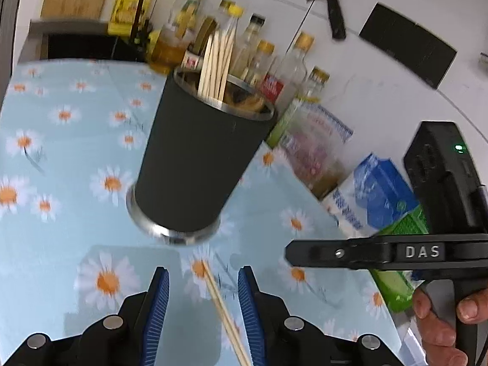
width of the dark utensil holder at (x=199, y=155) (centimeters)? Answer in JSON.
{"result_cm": 9.7}

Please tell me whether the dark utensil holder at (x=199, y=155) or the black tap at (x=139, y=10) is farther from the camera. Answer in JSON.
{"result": "black tap"}

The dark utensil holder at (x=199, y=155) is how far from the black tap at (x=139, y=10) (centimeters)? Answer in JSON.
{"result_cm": 93.0}

